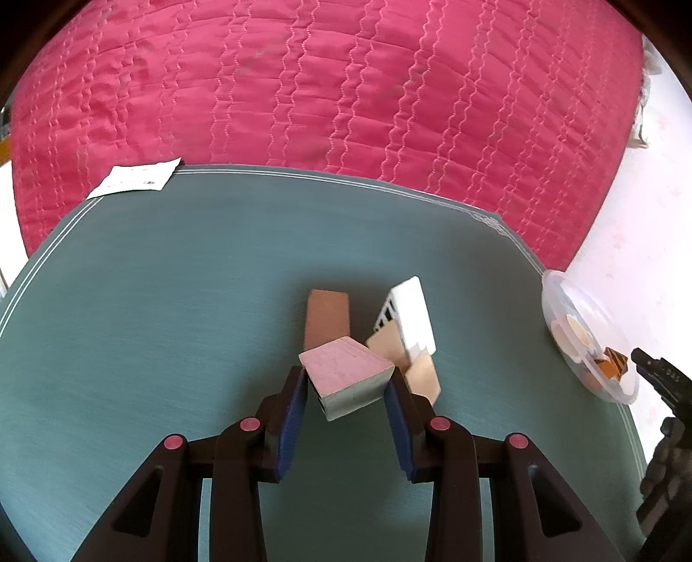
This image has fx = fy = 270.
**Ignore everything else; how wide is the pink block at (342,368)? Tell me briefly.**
roughly 3.3 cm

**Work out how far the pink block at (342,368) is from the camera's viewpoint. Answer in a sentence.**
That's 11.4 cm.

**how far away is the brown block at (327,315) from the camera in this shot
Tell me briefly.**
Somewhere near 17.6 cm.

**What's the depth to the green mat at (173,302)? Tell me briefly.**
16.8 cm, roughly.

